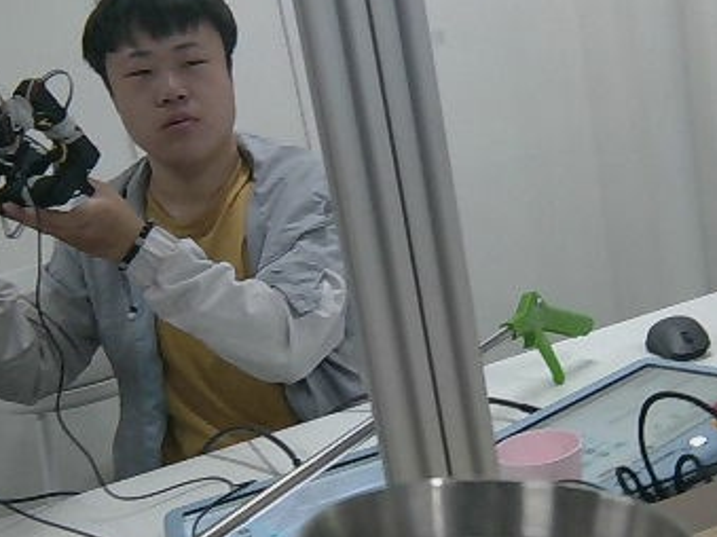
### Please tell me the depth of the point at x=221, y=485 as seen from the camera. I need it in cm.
About 111 cm.

### Which of the point at x=146, y=415 and the point at x=529, y=32 is the camera farther from?
The point at x=529, y=32.

### What depth does the camera see the point at x=9, y=9 at? I need it in cm.
About 227 cm.

### distance camera the point at x=405, y=531
I need it in cm.
About 18 cm.

### Which sits closer to the camera, the point at x=381, y=527 or the point at x=591, y=134, in this frame?
The point at x=381, y=527.

